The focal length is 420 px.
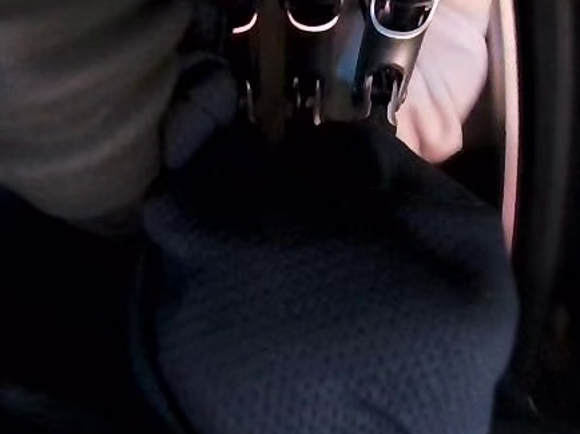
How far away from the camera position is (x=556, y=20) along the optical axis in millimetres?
133

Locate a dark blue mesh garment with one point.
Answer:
[338, 333]

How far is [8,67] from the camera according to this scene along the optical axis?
1.93 inches

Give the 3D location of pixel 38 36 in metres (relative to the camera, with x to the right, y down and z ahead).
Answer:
(-0.030, -0.021, 0.048)

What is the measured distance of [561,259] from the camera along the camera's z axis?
0.515 ft

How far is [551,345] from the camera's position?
0.17 m

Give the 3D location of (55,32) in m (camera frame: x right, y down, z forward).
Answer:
(-0.028, -0.022, 0.049)

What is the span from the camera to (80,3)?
0.159ft

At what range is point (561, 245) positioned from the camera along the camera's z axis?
0.16 m

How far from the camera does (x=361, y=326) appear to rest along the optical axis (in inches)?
2.30

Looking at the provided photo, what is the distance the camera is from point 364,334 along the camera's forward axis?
2.29 inches
